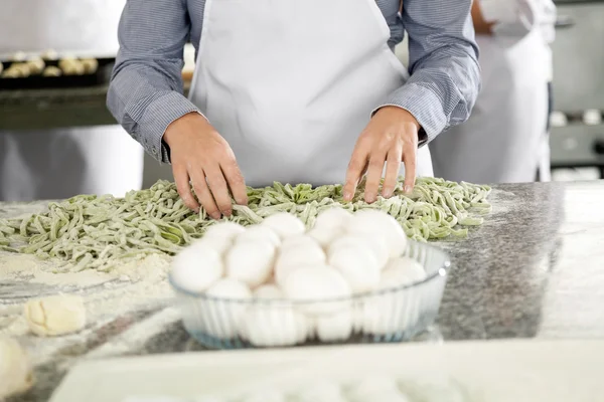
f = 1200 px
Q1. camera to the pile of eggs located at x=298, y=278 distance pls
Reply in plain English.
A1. From the viewpoint of this photo, the pile of eggs located at x=298, y=278 is 1.0 m away.

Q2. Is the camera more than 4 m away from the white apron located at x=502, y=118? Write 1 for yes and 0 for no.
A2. 0

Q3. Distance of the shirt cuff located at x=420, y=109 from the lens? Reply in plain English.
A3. From where the picture was taken, the shirt cuff located at x=420, y=109 is about 1.6 m away.

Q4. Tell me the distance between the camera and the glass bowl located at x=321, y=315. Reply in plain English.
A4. The camera sees the glass bowl located at x=321, y=315 at a depth of 1.0 m.

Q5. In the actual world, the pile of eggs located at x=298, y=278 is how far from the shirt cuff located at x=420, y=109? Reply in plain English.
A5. The shirt cuff located at x=420, y=109 lies at a distance from the pile of eggs located at x=298, y=278 of about 0.6 m.

